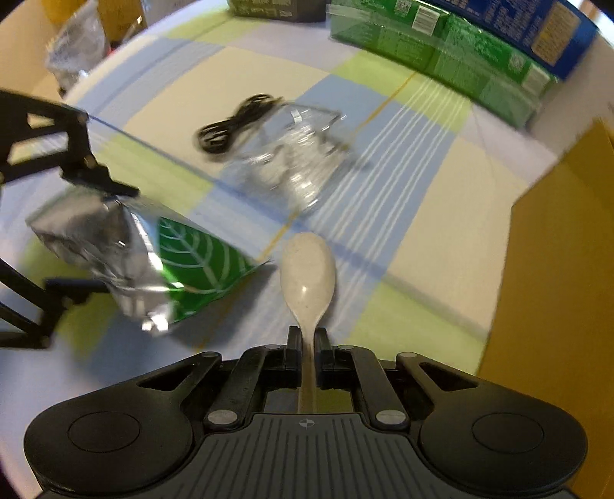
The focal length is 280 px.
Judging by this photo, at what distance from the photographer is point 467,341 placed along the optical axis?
0.565ft

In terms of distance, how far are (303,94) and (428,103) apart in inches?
5.11

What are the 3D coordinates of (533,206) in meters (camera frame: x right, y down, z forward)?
(0.176, -0.046, 0.167)

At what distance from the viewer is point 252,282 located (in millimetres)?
182

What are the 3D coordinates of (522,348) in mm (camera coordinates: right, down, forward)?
(125, 48, 127)

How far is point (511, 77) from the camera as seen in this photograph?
0.192m

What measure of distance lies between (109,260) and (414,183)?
21.7 cm

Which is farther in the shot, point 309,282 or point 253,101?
point 253,101

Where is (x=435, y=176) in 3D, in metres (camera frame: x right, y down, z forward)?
(0.107, -0.074, 0.214)

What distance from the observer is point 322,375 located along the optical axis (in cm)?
9.2

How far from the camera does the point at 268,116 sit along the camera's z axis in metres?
0.206

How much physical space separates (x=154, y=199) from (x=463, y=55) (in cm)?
33.1

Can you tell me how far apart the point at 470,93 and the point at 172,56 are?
367 mm

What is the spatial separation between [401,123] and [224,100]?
16.9 centimetres

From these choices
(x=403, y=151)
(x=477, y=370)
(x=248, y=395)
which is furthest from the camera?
(x=403, y=151)

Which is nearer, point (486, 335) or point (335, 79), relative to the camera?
point (486, 335)

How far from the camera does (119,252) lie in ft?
0.429

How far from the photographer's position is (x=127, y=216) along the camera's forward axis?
13.4cm

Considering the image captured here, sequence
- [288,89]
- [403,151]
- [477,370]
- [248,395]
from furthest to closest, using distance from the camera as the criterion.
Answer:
[288,89]
[403,151]
[477,370]
[248,395]

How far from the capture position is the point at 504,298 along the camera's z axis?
0.564 feet

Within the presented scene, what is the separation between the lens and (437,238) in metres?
0.196

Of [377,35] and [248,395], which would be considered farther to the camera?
[377,35]

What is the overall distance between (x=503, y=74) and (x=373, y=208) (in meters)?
0.222
